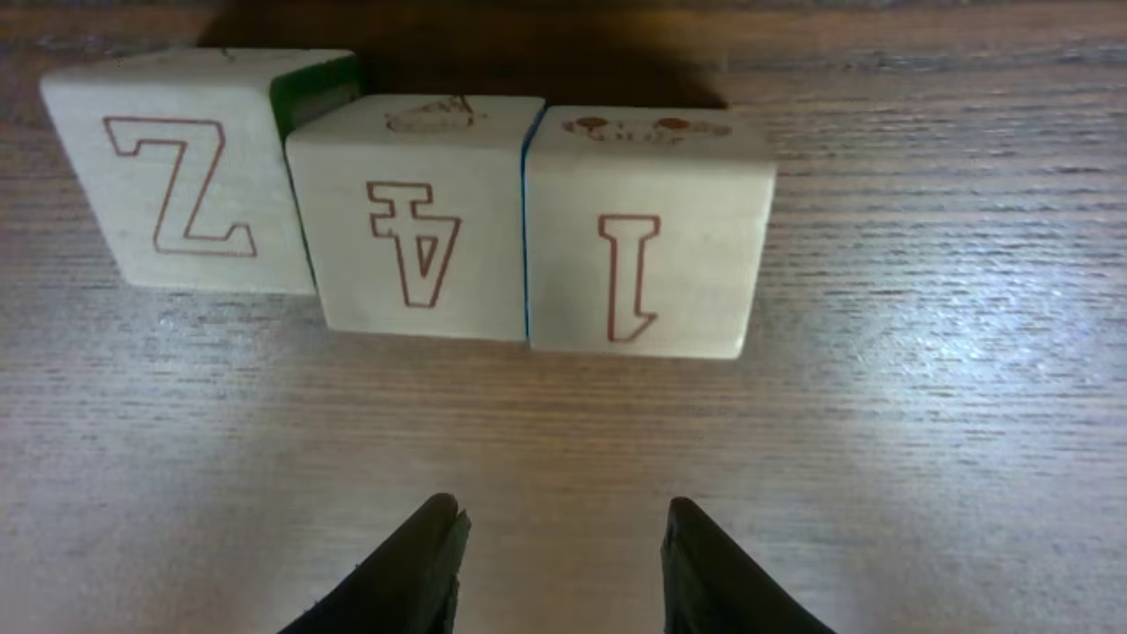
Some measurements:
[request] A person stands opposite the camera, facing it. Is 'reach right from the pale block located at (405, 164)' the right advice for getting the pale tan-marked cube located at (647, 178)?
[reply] No
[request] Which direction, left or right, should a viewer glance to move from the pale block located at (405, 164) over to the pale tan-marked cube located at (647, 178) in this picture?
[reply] Right
